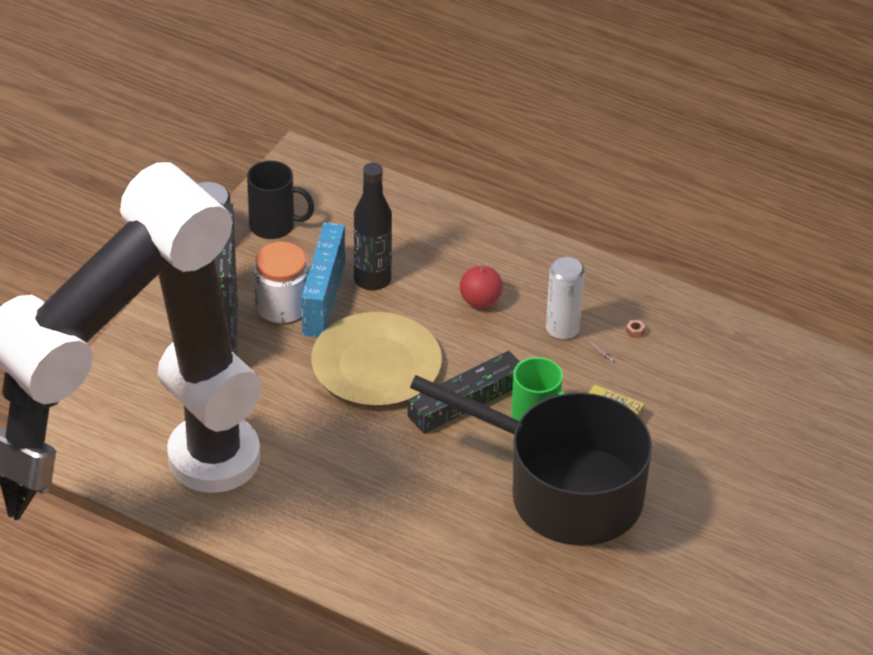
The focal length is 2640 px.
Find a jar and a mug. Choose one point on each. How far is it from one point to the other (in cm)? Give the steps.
Jar: pixel (280, 281), depth ≈ 406.3 cm
Mug: pixel (274, 200), depth ≈ 420.6 cm
Difference across the image ≈ 13.3 cm
Depth difference = 420.6 − 406.3 = 14.3 cm
Total distance = √(difference across the image² + depth difference²) = √(13.3² + 14.3²) = 19.5 cm
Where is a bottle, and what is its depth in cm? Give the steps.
Location: (372, 233)
Edges: (354, 226), (391, 226)
Size in pixels = 391 − 354 = 37 px
Actual size ≈ 5.8 cm
Distance from the camera = focal length × actual size ÷ size in pixels = 2640 × 5.8 ÷ 37 = 413.8 cm
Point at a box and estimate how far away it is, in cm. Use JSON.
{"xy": [466, 385], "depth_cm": 398.7}
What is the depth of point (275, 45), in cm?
560.7
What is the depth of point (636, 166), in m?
5.350
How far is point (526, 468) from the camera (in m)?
3.917
